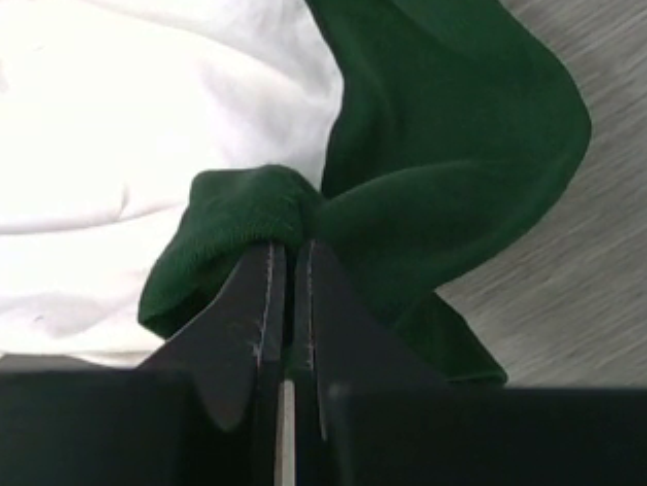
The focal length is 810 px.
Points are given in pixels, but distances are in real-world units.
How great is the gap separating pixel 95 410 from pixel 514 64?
0.292m

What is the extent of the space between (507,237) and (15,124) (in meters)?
0.264

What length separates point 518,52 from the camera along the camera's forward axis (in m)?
0.307

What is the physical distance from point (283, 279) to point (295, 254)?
0.019 metres

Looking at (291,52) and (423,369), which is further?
(291,52)

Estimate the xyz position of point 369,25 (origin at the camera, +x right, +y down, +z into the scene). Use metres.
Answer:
(0.019, -0.090, 0.329)

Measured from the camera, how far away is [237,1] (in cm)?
33.0

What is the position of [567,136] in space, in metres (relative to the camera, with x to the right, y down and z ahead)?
(0.091, -0.040, 0.300)

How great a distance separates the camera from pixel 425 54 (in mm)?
324

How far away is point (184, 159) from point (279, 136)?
5.1cm

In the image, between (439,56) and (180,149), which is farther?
(180,149)

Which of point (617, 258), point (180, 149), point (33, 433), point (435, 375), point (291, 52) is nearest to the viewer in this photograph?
point (33, 433)

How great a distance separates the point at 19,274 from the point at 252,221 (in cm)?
30.0

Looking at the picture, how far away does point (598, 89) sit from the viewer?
0.311 meters

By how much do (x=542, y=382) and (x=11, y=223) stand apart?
272 mm

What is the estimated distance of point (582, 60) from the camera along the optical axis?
0.313 meters

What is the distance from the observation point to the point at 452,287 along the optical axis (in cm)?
33.6

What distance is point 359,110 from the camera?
33.5 cm

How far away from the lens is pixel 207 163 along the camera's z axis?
1.227ft

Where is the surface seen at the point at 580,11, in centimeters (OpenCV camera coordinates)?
(10.1, -9.1, 31.2)

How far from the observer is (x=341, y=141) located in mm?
340

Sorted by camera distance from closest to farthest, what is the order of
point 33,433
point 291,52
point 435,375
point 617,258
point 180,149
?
point 33,433 → point 435,375 → point 617,258 → point 291,52 → point 180,149

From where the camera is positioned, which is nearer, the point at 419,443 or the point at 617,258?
the point at 419,443
